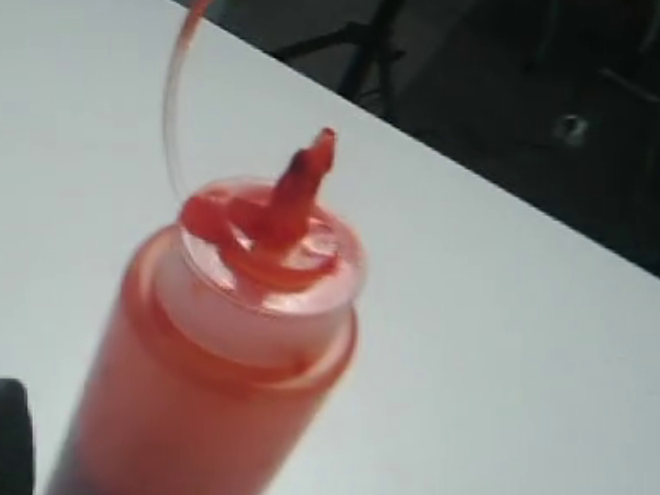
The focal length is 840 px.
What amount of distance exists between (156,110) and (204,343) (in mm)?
343

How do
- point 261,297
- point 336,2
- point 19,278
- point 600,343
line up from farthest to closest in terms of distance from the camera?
point 336,2, point 600,343, point 19,278, point 261,297

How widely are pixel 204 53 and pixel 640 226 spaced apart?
194.7 centimetres

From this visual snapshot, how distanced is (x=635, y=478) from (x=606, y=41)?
2.897m

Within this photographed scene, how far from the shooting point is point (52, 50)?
0.533 meters

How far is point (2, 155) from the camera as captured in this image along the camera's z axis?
0.453m

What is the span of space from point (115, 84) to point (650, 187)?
2.230m

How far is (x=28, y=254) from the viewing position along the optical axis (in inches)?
16.24

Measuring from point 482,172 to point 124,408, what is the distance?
2.009 m

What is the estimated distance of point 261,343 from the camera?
21.2cm

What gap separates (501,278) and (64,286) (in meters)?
0.267

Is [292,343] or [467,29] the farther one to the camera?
[467,29]

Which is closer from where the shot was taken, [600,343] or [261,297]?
[261,297]

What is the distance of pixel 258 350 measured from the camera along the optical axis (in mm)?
213

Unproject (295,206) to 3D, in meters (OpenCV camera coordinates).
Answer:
(-0.009, -0.010, 0.210)

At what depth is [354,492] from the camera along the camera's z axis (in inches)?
15.08

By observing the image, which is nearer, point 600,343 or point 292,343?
point 292,343

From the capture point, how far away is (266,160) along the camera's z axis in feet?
1.741

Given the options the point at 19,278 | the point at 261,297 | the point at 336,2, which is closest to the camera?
the point at 261,297

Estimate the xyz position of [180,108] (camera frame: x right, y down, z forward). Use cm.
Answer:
(-9.4, -8.8, 53.6)

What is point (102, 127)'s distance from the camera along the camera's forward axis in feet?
1.634

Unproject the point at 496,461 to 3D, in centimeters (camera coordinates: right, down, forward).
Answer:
(8.4, 10.8, 42.7)

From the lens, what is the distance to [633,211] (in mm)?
2343
